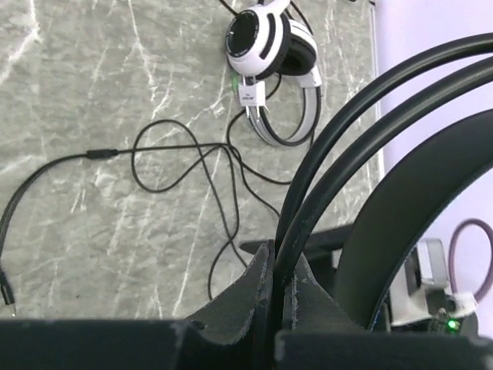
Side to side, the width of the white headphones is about 123 mm.
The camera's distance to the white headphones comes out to 522 mm.
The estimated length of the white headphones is 234 mm.
